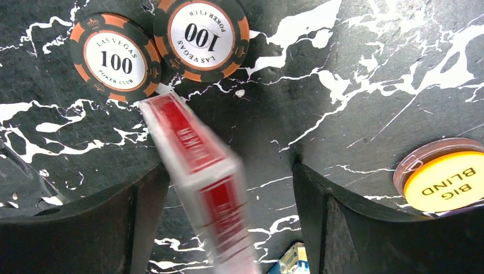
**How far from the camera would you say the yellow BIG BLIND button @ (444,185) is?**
approximately 14.2cm

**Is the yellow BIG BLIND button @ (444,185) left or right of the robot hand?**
right

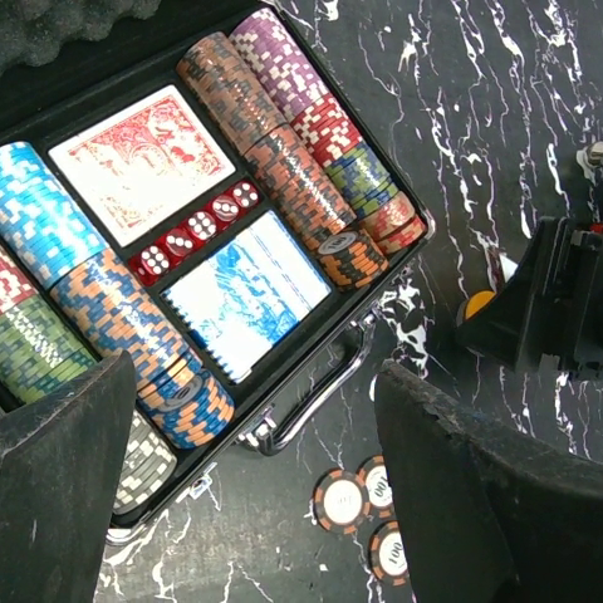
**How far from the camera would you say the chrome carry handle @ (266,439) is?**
approximately 32.8cm

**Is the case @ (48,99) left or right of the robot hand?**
left

